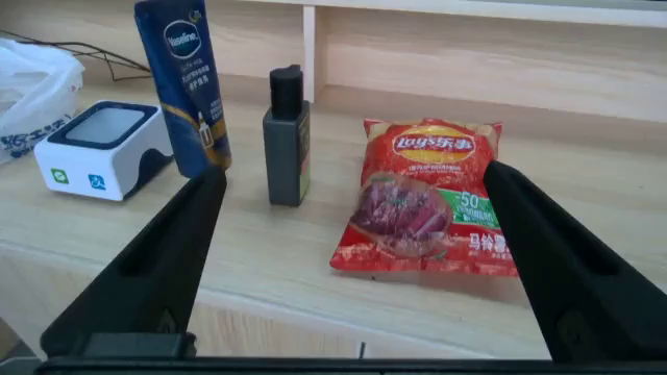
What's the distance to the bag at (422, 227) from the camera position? 27.4 cm
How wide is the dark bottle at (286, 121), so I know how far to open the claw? 4.4 cm
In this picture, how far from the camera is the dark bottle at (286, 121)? 30.9 cm
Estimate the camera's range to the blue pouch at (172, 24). 27.9 cm
